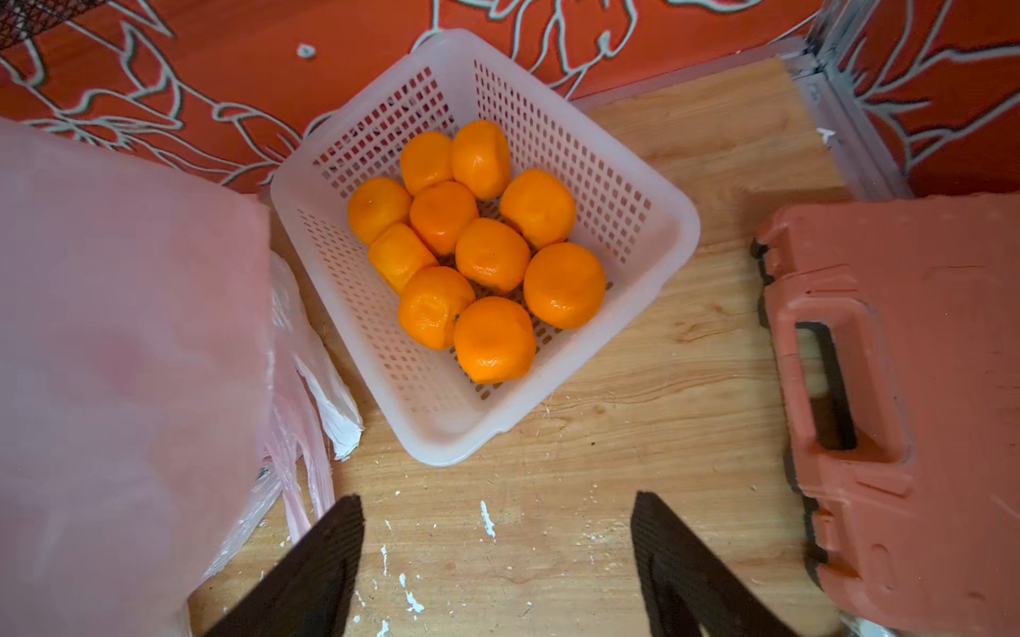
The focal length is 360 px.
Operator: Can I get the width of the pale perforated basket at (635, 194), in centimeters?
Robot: Maybe 27.3 cm.
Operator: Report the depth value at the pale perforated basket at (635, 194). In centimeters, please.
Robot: 28.6 cm from the camera.
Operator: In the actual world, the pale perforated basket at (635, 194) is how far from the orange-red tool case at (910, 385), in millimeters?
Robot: Straight line: 217 mm.
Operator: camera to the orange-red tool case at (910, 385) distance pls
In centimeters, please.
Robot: About 23.6 cm.
